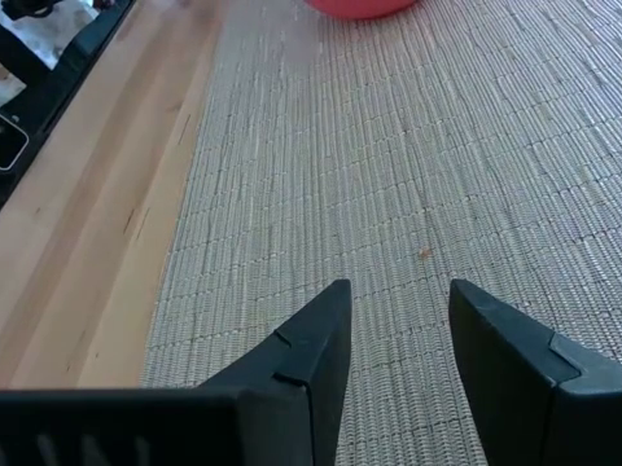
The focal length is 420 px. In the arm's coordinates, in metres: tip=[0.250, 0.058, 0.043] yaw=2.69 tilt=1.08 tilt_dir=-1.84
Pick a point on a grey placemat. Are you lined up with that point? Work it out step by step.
Grey placemat: at (525, 146)
Going straight down, the gripper lands at: (447, 373)
Gap right in the picture ≈ 0.048 m
Gap up in the picture ≈ 0.093 m
Picture right, in the arm's axes = (cos(yaw), sin(yaw)) = (cos(2.69), sin(2.69)) = (-0.900, 0.436)
Picture up, in the arm's axes = (-sin(yaw), cos(yaw)) = (-0.436, -0.900)
Move = gap right × picture right + gap up × picture up = 0.048 × (-0.900, 0.436) + 0.093 × (-0.436, -0.900) = (-0.084, -0.063) m
New position = tip + move = (0.250, 0.058) + (-0.084, -0.063) = (0.166, -0.005) m
Length of the move = √((-0.084)² + (-0.063)²) = 0.105 m
Lined up (within 0.02 m)? 0.105 ≥ 0.02, so no
